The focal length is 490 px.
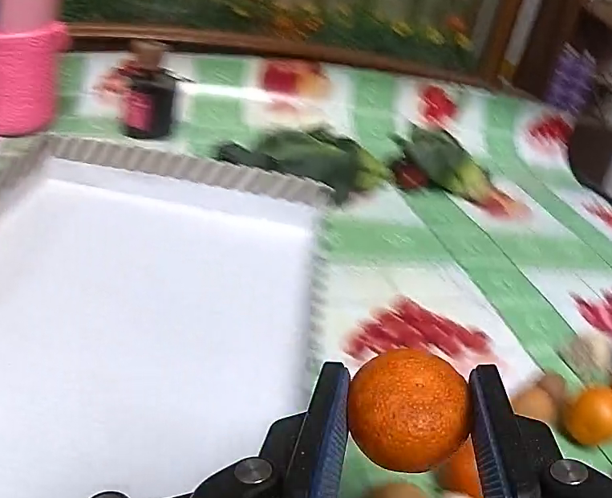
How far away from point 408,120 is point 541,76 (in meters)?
1.19

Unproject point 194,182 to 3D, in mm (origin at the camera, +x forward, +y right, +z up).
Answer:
(345, -80, 47)

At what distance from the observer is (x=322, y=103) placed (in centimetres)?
58.7

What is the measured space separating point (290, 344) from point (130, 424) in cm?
9.6

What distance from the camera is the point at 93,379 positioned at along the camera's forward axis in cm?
20.9

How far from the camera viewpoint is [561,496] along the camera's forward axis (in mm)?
64

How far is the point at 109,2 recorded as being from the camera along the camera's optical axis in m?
1.07

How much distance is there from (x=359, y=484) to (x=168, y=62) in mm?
501

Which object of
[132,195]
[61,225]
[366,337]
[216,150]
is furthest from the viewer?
[216,150]

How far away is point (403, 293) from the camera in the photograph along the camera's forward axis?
1.041 feet

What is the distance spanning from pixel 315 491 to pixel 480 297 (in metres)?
0.28

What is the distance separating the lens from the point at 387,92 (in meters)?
0.60

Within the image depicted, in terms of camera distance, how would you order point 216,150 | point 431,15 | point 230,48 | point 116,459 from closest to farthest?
point 116,459 → point 216,150 → point 230,48 → point 431,15

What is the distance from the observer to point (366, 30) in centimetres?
132.9

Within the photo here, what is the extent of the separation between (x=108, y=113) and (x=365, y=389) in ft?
1.62

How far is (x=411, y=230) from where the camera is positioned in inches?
15.74

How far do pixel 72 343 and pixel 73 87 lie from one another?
40.1 cm

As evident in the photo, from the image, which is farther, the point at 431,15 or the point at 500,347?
the point at 431,15

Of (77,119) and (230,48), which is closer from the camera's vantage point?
(77,119)

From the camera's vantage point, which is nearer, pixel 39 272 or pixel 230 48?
pixel 39 272

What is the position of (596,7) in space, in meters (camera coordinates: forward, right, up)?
(1.345, 0.956, 0.858)

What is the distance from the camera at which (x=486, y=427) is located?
3.46 inches

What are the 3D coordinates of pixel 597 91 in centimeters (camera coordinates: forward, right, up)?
(147.2, 101.0, 57.7)
